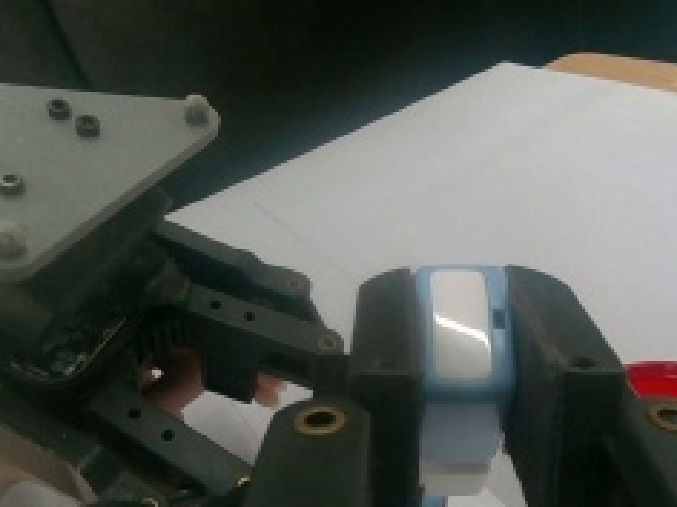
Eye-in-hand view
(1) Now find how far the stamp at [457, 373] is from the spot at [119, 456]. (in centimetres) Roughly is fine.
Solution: About 10 centimetres.
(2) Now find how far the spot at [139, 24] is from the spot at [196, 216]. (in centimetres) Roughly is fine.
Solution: About 74 centimetres.
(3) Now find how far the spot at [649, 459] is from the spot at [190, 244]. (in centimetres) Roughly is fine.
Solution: About 14 centimetres.
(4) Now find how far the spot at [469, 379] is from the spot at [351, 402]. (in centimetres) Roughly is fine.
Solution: About 2 centimetres.
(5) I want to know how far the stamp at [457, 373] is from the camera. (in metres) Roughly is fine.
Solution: About 0.09 metres.
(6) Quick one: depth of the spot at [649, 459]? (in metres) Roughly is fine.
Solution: About 0.06 metres.
